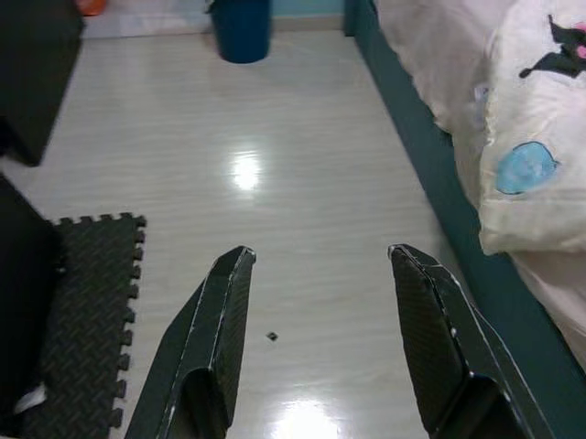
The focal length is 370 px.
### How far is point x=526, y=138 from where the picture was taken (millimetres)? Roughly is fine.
In this image, the depth of point x=526, y=138 is roughly 587 mm.

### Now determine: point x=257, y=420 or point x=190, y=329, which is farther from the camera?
Of point x=257, y=420 and point x=190, y=329, the more remote from the camera is point x=257, y=420.

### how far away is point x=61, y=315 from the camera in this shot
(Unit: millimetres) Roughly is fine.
In this image, the depth of point x=61, y=315 is roughly 846 mm.

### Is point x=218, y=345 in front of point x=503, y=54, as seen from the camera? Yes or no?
Yes

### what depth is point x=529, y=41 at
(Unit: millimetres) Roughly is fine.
Looking through the camera, point x=529, y=41 is about 640 mm away.

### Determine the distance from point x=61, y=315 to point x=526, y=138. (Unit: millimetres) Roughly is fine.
From point x=61, y=315 to point x=526, y=138 it is 999 mm.

